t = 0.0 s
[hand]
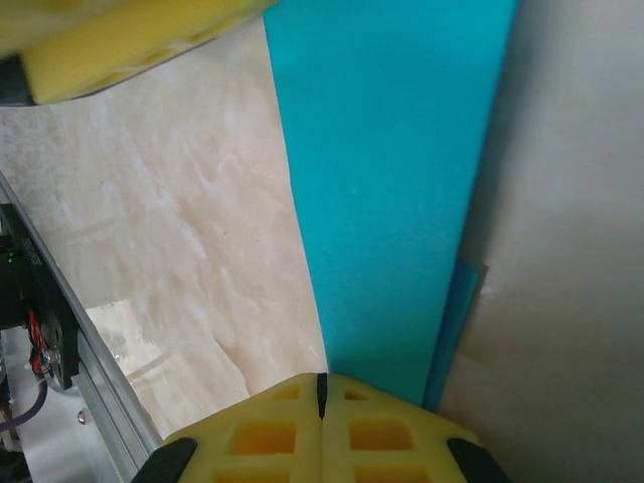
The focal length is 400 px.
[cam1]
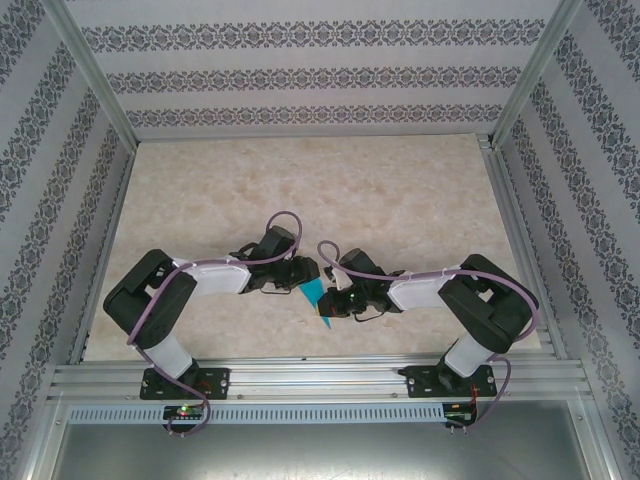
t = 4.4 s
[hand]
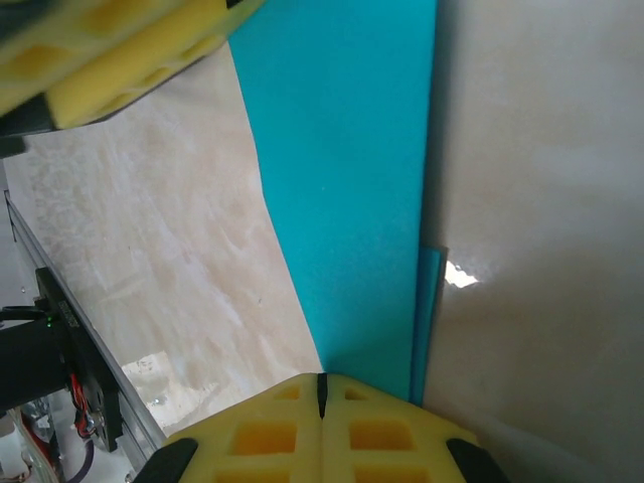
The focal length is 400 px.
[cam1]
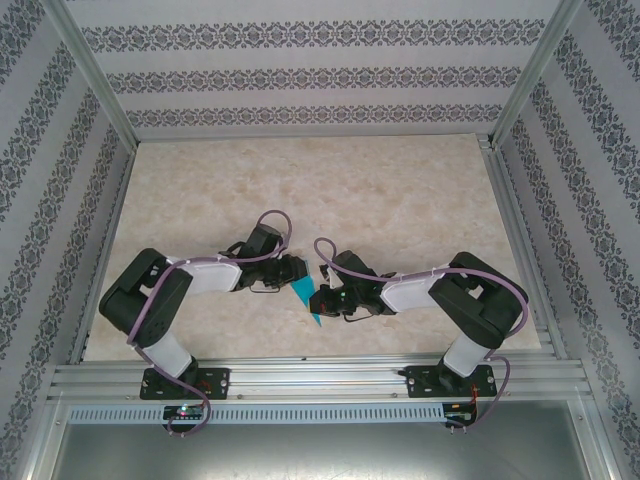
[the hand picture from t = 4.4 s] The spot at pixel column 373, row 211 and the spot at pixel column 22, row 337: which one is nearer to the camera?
The nearer to the camera, of the spot at pixel column 373, row 211 and the spot at pixel column 22, row 337, is the spot at pixel column 373, row 211.
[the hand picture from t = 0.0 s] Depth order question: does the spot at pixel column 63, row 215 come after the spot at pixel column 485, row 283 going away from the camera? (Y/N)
Y
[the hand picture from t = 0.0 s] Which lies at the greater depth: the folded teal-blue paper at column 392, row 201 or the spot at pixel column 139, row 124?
Between the folded teal-blue paper at column 392, row 201 and the spot at pixel column 139, row 124, the one lying at greater depth is the spot at pixel column 139, row 124.
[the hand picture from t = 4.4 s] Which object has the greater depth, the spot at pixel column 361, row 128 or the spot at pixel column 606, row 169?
Checking the spot at pixel column 361, row 128 against the spot at pixel column 606, row 169, the farther from the camera turns out to be the spot at pixel column 361, row 128.
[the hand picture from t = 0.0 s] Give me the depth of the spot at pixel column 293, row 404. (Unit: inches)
The spot at pixel column 293, row 404 lies at roughly 3.0in from the camera.
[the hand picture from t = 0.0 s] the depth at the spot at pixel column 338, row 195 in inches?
Looking through the camera, the spot at pixel column 338, row 195 is about 3.1in away.
